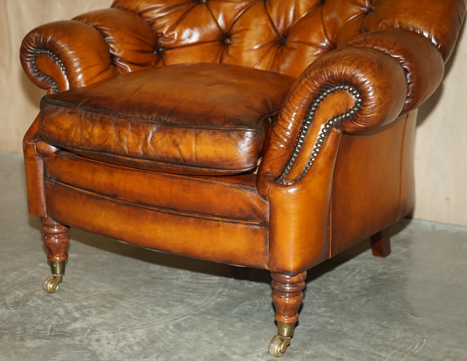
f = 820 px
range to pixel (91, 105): 1.94 m
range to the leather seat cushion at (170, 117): 1.84 m
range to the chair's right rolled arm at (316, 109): 1.77 m
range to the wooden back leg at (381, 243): 2.39 m
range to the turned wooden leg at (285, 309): 1.85 m
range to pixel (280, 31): 2.32 m
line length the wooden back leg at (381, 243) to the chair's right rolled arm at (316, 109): 0.75 m
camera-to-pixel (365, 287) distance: 2.22 m
